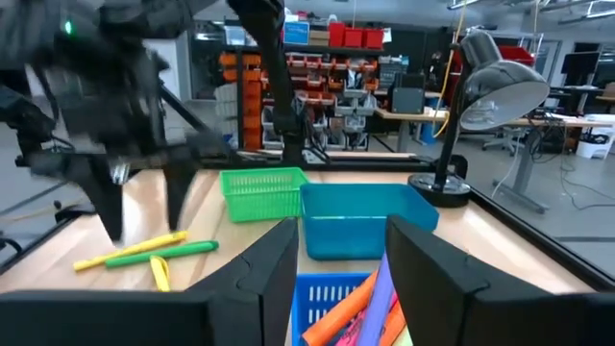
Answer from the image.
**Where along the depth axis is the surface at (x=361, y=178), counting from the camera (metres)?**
approx. 0.725 m

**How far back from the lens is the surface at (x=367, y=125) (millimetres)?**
approx. 2290 mm

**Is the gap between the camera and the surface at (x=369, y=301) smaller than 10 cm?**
no

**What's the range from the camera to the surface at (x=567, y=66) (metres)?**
approx. 3.909 m

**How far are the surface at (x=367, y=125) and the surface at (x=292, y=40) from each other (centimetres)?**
approx. 79.2 cm

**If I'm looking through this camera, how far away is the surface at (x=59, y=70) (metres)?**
approx. 0.253 m

